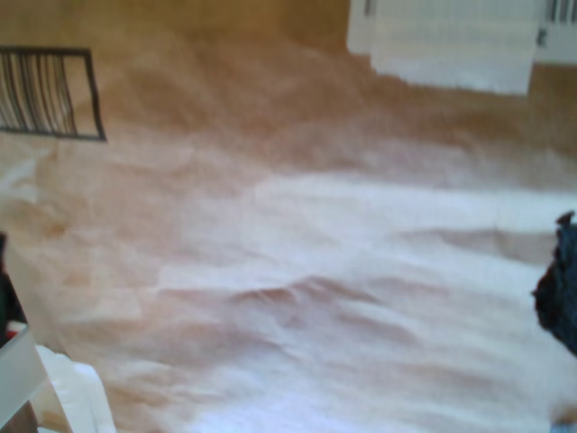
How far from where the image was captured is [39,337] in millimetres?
378

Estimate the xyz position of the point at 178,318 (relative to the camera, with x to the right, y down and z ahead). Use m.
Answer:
(-0.061, 0.057, 0.314)

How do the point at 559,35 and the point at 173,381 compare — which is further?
the point at 173,381

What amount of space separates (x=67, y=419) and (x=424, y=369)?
288mm

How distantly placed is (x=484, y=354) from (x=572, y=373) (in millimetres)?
38

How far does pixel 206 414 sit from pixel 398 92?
26.0 centimetres

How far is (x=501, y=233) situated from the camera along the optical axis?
21.1cm

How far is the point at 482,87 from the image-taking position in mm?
177

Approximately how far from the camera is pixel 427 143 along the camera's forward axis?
0.624 ft

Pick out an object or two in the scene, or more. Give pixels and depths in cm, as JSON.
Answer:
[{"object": "barcode", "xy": [45, 94], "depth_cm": 22.8}, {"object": "white label", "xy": [451, 40], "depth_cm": 17.6}]

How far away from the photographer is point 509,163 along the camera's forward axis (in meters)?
0.187

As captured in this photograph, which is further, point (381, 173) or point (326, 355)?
point (326, 355)

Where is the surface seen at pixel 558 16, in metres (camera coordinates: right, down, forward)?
(0.080, -0.059, 0.162)

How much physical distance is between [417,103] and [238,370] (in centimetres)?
20.1

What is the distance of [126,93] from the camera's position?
215mm

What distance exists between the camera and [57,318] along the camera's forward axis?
0.348m

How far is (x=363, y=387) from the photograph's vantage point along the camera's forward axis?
29.7 cm

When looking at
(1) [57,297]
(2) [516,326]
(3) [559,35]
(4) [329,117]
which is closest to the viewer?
(3) [559,35]
